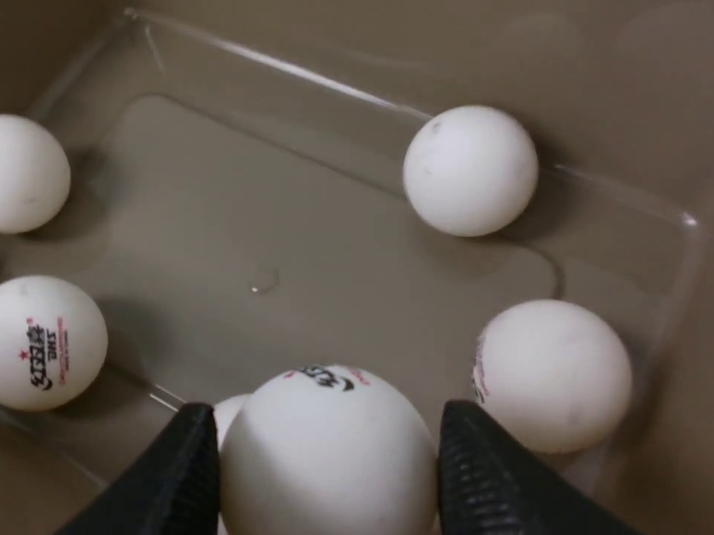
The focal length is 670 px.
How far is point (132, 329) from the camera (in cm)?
22.1
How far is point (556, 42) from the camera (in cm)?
20.4
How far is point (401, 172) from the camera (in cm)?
23.6
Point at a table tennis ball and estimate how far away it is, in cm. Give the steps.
Location: (34, 329)
Edges: (34, 276), (34, 410)
Apparent span = 410 − 276 = 134 px
Physical span ≈ 3.8 cm
Distance = focal length × physical span / apparent span = 670 × 3.8 / 134 = 19.0 cm
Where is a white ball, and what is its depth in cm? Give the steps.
Location: (471, 162)
Edges: (406, 192), (534, 150)
Apparent span = √((534 − 406)² + (192 − 150)²) = 135 px
Physical span ≈ 4.0 cm
Distance = focal length × physical span / apparent span = 670 × 4.0 / 135 = 19.9 cm
